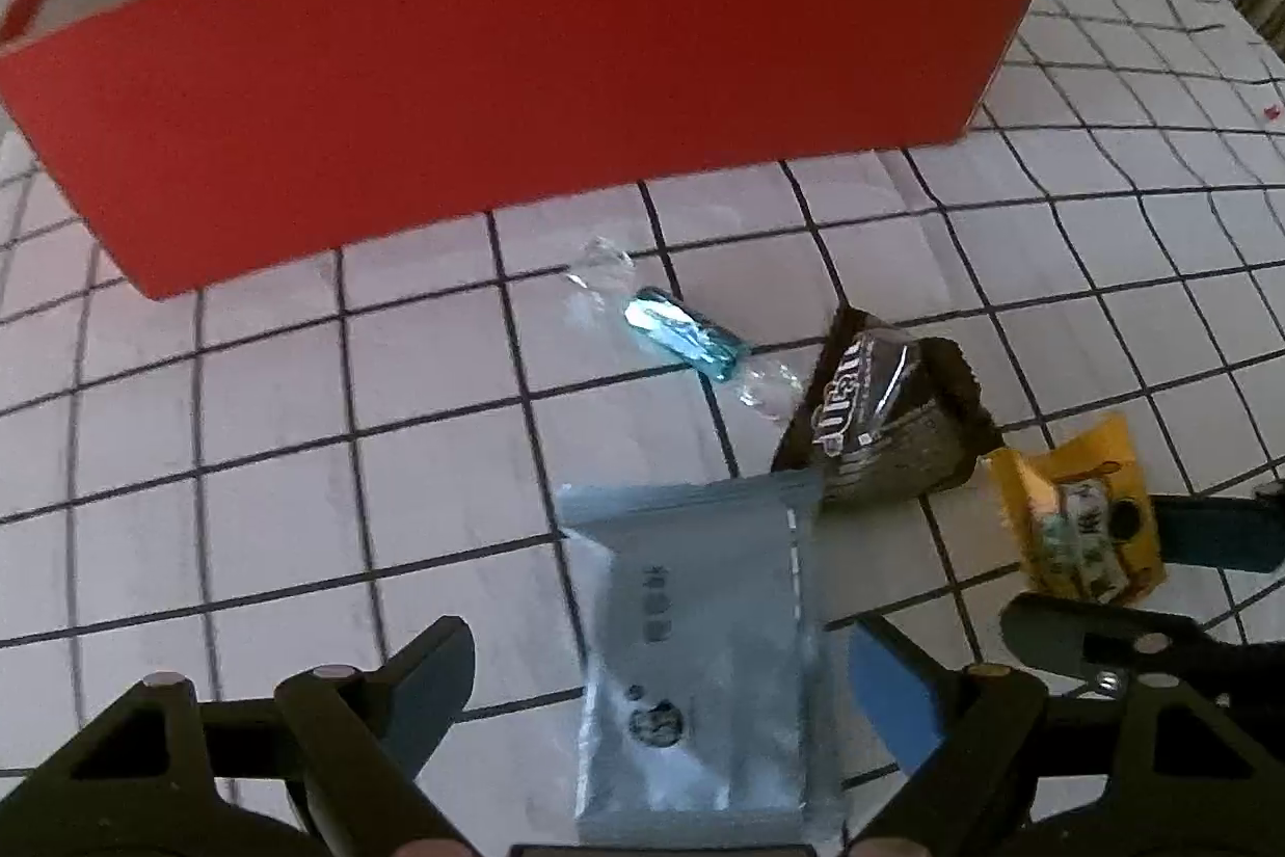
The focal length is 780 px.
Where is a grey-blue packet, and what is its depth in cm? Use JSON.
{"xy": [701, 644], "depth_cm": 15.8}
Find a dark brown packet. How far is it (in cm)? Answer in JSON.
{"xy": [879, 417], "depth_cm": 17.2}
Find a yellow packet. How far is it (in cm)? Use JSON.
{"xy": [1081, 527], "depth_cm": 16.7}
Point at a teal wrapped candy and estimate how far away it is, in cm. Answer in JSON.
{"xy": [681, 338], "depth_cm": 20.3}
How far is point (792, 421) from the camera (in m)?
0.203
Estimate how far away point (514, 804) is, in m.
0.164
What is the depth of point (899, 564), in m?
0.193
